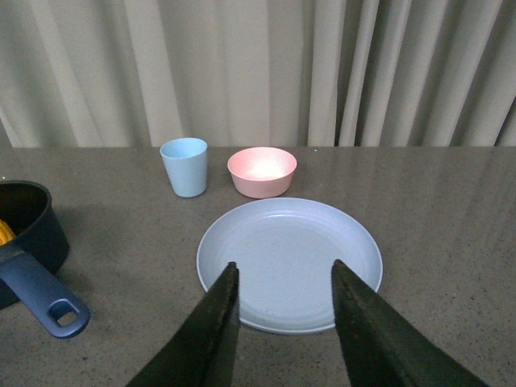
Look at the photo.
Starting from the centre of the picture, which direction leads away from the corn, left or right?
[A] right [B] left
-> [A] right
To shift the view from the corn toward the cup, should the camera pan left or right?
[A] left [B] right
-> [B] right
